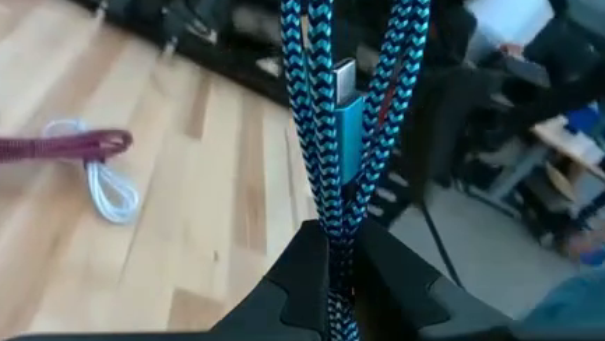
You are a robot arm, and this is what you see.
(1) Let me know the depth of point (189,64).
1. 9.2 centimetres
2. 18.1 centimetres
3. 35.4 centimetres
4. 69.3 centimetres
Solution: 4
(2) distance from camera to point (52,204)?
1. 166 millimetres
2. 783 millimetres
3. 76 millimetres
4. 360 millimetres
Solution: 4
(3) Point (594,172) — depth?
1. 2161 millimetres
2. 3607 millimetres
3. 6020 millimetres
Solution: 2
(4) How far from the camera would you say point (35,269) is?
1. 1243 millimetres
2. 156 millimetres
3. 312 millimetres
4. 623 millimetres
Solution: 3
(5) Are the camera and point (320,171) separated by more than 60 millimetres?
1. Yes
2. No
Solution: 1
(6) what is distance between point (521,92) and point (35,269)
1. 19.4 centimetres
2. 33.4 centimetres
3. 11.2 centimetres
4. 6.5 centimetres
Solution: 2
